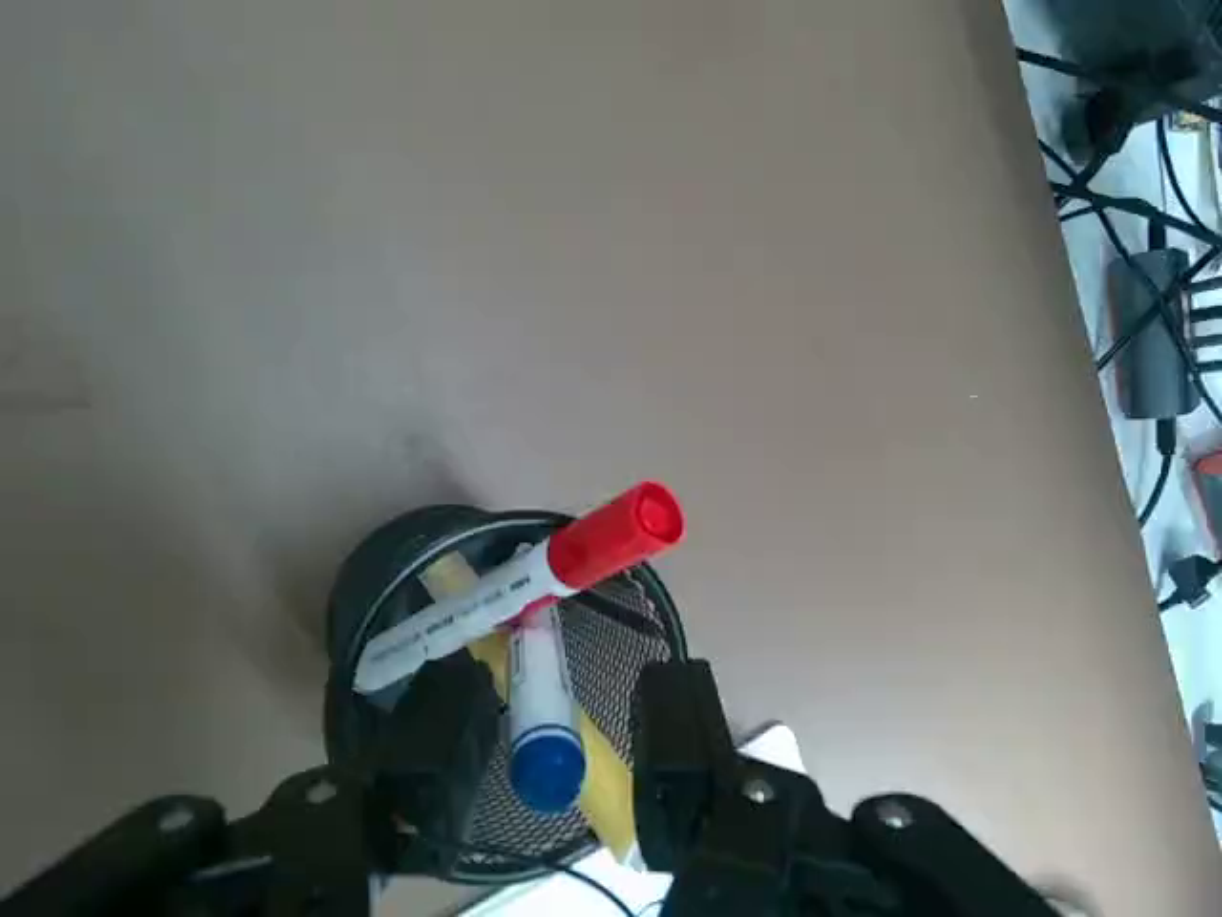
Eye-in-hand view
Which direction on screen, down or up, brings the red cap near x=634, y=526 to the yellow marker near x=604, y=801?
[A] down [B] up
[A] down
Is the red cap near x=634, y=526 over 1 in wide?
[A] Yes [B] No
[B] No
